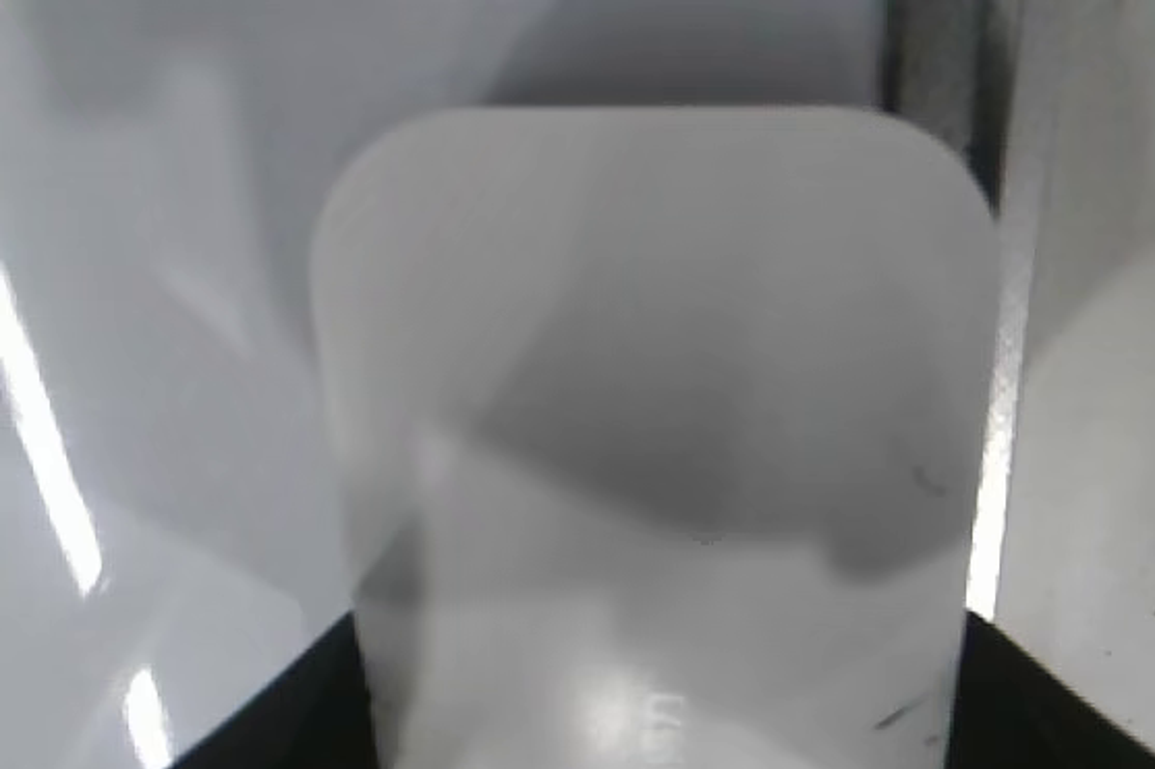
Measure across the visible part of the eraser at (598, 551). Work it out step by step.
Actual span ~ 6.0 cm
Edges: (351, 551), (965, 551)
Apparent span = 965 - 351 = 614 px
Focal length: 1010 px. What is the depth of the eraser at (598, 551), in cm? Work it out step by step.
Depth = focal length * actual span / apparent span = 1010 * 6.0 / 614 = 9.9 cm
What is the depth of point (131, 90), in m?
0.116
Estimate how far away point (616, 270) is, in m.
0.093
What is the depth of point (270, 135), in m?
0.118
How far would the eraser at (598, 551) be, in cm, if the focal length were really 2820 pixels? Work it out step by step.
Depth = focal length * actual span / apparent span = 2820 * 6.0 / 614 = 27.6 cm
